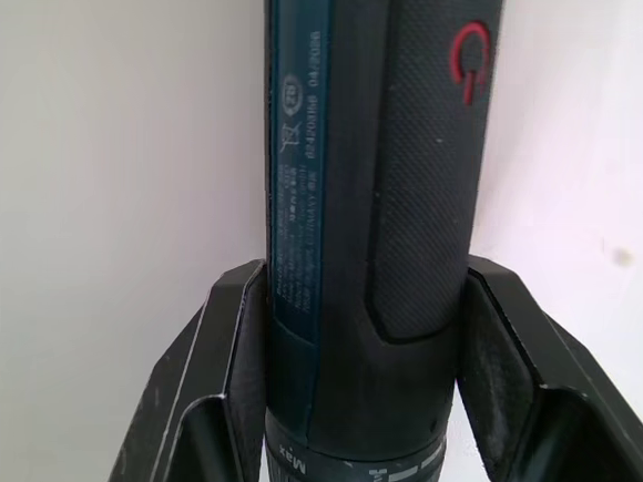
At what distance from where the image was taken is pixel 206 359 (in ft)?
0.206

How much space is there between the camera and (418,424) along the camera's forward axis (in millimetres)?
78

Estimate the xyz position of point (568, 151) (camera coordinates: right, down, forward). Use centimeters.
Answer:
(6.3, -2.3, 10.9)

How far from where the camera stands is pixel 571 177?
11.2 centimetres

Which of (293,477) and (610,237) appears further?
(610,237)

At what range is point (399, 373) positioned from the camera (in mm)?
73

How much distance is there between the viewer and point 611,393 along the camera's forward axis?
0.189 feet

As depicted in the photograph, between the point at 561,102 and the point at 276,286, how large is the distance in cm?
8.3

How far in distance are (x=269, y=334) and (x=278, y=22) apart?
53mm

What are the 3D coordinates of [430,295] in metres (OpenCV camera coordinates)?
(0.018, 0.009, 0.070)

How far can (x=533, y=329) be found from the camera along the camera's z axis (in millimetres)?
65

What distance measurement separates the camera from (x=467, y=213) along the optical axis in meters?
0.073

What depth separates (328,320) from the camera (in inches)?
2.77

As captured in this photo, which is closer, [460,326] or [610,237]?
[460,326]

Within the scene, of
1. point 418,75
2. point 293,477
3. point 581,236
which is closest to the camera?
point 418,75

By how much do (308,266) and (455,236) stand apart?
24 millimetres

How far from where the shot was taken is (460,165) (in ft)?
0.222

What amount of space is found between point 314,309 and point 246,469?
0.028 metres

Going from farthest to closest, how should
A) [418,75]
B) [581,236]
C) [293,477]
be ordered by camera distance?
1. [581,236]
2. [293,477]
3. [418,75]

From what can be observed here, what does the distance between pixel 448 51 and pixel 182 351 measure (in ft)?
0.191

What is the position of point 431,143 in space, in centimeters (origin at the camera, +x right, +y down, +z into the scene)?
(1.6, -1.4, 6.4)

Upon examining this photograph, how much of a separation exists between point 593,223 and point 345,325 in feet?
0.289

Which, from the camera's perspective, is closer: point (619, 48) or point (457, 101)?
point (457, 101)
